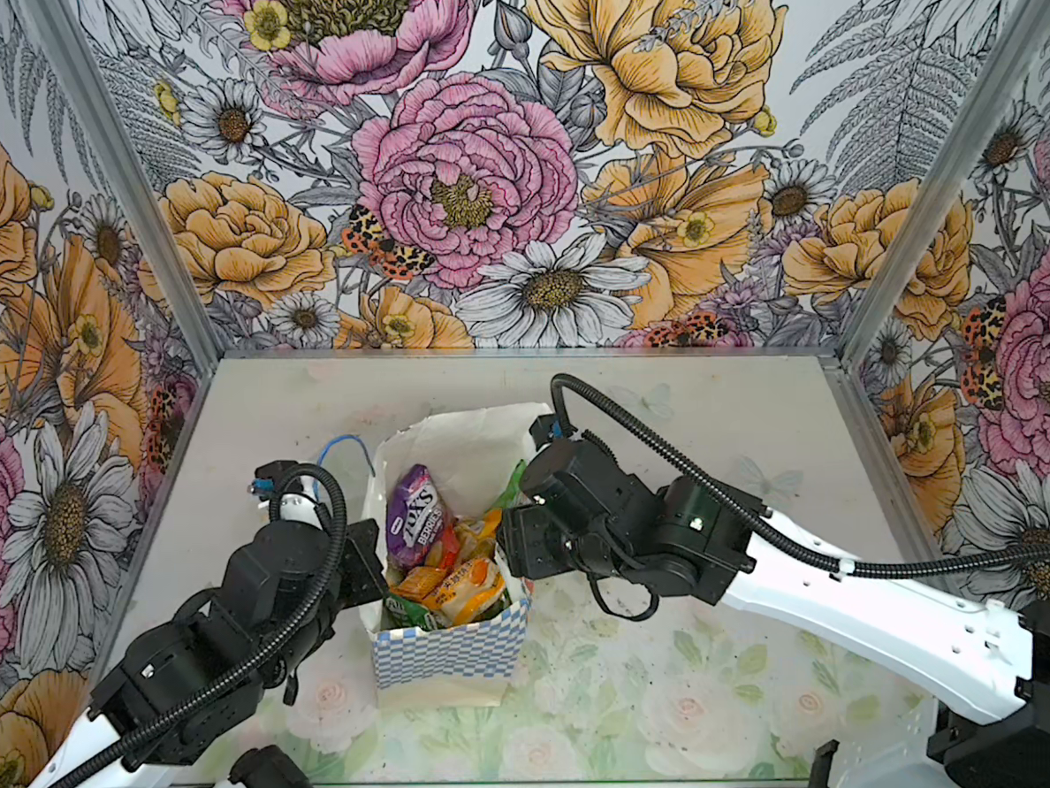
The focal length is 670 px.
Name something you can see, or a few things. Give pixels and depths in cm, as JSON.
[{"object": "small orange snack packet", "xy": [419, 585], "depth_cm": 79.9}, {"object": "small red orange packet", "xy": [450, 548], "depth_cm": 82.9}]
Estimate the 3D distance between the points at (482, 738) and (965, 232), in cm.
97.5
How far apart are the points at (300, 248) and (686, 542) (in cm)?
86.0
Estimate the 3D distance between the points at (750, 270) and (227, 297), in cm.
90.4
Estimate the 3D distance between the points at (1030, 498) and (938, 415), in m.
0.21
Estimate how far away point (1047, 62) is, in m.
0.83
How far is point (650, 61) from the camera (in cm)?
88.8
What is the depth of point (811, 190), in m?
1.03
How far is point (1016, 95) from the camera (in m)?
0.88
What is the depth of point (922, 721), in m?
0.54
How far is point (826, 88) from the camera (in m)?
0.92
